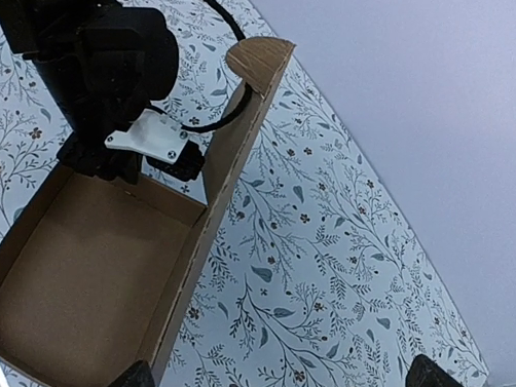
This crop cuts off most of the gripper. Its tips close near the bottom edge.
> The box at [83, 293] — depth? [metres]
0.335 m.
> Quick one: lateral offset from the jaws to the box at [83, 293]? [metres]
0.210 m left.
